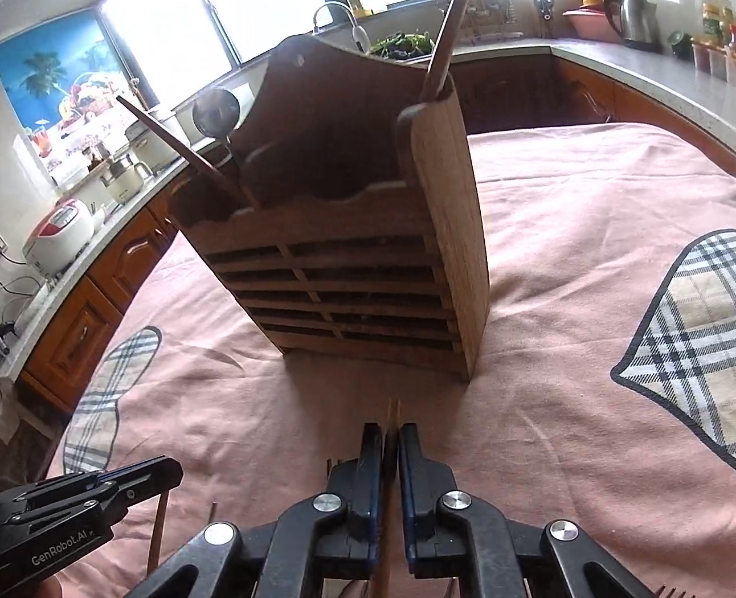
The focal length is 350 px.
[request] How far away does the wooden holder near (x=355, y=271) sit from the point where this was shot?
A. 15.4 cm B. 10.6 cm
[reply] A
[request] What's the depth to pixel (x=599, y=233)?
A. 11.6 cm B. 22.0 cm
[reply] B
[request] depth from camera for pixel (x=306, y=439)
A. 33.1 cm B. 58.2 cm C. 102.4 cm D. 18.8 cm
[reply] D
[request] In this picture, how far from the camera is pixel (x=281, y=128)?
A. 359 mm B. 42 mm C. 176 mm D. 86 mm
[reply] C
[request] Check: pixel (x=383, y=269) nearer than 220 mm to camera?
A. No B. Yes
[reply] B
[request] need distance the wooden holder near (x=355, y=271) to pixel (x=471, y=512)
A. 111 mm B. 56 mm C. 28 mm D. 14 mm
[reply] A
